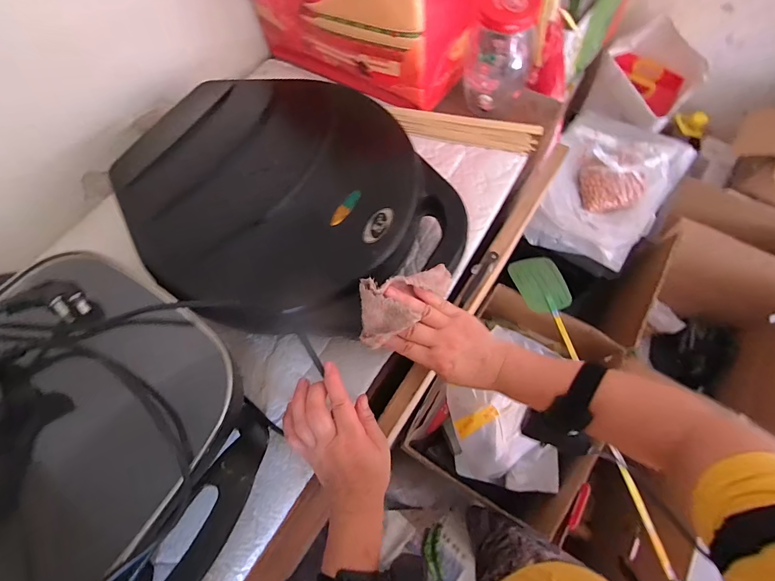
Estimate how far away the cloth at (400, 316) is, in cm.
39.0
